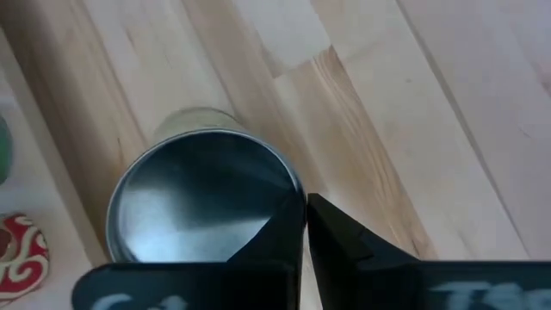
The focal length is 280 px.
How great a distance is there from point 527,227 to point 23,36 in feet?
1.307

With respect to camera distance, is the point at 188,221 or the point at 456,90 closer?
the point at 188,221

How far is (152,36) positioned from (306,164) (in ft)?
0.490

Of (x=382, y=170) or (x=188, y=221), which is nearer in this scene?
(x=188, y=221)

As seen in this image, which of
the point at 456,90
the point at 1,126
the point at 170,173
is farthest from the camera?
the point at 1,126

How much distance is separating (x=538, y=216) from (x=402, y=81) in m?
0.108

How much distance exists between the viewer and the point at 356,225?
0.078 m

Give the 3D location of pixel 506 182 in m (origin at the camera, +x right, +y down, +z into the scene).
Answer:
(0.131, 0.014, 0.158)

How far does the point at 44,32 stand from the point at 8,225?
6.29 inches

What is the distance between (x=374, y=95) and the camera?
0.563ft

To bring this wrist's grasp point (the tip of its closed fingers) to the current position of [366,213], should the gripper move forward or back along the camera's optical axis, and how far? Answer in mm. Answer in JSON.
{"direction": "forward", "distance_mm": 71}

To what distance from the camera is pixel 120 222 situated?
0.116 metres

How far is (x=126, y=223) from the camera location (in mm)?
117

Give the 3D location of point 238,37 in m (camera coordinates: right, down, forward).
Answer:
(-0.027, -0.082, 0.190)

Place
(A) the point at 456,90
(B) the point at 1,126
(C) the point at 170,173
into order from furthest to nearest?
(B) the point at 1,126 → (A) the point at 456,90 → (C) the point at 170,173

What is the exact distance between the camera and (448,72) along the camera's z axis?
160 mm

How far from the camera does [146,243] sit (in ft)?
0.390

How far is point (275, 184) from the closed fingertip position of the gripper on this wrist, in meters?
0.017

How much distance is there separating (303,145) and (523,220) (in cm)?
13.4

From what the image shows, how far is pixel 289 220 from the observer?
81 mm

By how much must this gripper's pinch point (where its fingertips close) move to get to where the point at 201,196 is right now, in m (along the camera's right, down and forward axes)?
(-0.043, -0.002, 0.010)

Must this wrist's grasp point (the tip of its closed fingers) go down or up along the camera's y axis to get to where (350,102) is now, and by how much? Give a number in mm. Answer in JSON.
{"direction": "up", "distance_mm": 54}

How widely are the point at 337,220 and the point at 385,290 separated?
35mm

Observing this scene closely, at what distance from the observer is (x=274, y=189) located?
4.70 inches

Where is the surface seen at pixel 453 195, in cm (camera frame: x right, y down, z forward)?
(10.5, 2.2, 16.6)

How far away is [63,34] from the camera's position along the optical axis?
229 mm
